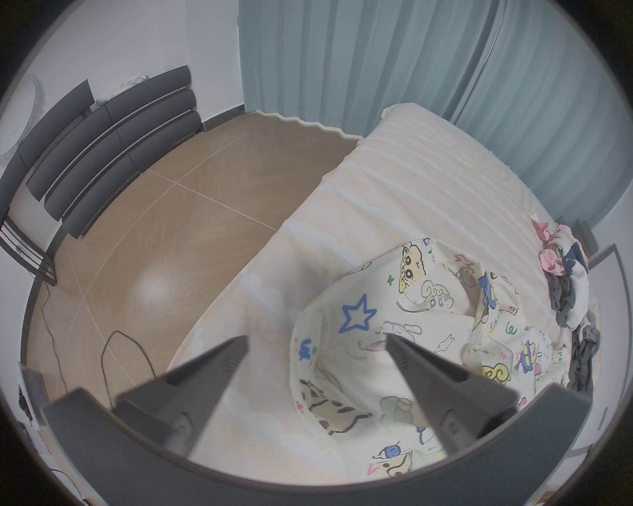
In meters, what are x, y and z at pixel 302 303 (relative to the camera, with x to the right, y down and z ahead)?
(-0.011, 0.041, 0.135)

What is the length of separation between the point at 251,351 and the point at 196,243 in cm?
67.1

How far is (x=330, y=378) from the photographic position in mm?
108

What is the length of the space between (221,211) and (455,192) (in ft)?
2.65

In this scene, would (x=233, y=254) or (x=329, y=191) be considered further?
(x=233, y=254)

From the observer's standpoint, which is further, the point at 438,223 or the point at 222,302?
the point at 438,223

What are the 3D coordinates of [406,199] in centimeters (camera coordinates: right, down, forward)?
(13.0, -7.7, 22.1)

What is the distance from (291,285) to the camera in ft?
0.47

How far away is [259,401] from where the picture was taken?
9.4 cm

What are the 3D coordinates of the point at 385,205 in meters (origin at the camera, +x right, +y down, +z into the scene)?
(0.090, -0.063, 0.208)

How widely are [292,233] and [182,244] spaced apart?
0.68 meters

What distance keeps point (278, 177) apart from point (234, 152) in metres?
0.40

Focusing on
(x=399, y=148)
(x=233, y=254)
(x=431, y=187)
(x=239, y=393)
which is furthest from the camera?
(x=233, y=254)

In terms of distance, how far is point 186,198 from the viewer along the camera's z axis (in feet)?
2.32

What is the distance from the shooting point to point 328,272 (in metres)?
0.15

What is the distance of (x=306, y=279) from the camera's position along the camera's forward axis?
147mm

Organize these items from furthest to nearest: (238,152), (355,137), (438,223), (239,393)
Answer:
1. (355,137)
2. (238,152)
3. (438,223)
4. (239,393)

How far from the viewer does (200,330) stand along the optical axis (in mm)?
129

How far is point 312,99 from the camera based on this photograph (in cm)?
101.6

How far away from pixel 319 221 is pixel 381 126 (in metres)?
0.41

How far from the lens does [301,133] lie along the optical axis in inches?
43.06

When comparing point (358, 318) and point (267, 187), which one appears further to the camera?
point (267, 187)

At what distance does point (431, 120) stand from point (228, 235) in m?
0.96
